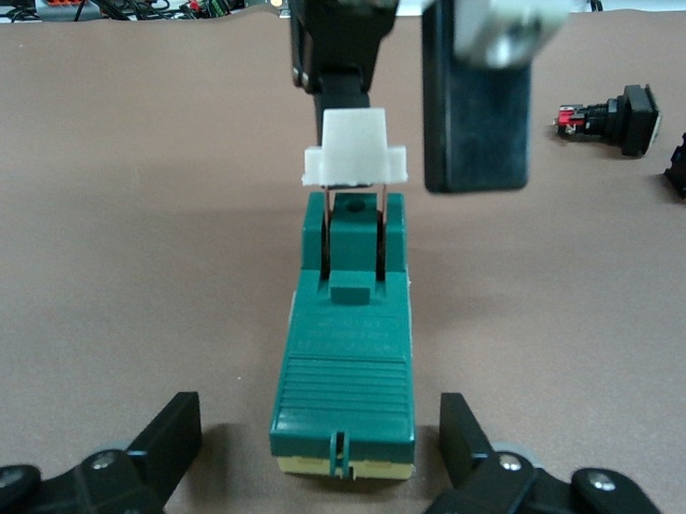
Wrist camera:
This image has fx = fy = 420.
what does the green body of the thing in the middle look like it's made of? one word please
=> plastic
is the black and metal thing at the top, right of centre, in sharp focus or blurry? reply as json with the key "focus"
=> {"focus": "blurry"}
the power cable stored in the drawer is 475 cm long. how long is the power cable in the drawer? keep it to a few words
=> 475 cm
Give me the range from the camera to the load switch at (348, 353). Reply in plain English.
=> In camera coordinates, the load switch at (348, 353) has a depth of 5.4 inches.
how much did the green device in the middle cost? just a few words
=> can't tell from a photo
